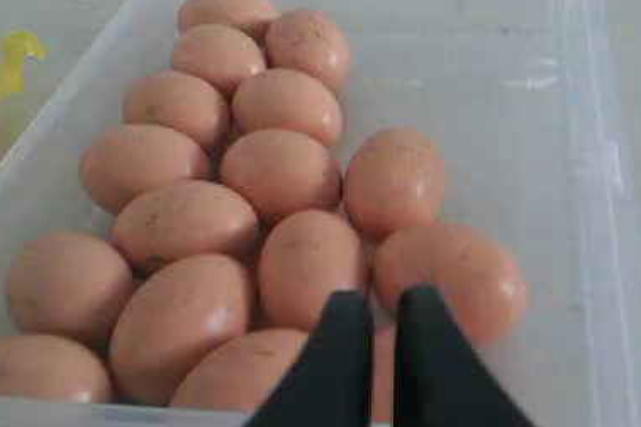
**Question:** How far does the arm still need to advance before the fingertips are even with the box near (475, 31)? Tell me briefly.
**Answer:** Roughly 0.404 m.

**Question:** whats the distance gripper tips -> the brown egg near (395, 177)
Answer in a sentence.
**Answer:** The gap is 0.219 m.

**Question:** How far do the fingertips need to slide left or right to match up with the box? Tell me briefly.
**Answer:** Just about 0.060 m to the right.

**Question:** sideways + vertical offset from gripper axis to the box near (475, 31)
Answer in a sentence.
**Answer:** The alignment correction needed for the box near (475, 31) in the gripper's frame is 0.060 m to the right and 0.055 m down.

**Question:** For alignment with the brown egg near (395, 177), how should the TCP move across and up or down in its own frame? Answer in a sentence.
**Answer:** Move 0.007 m to the right and 0.067 m down.

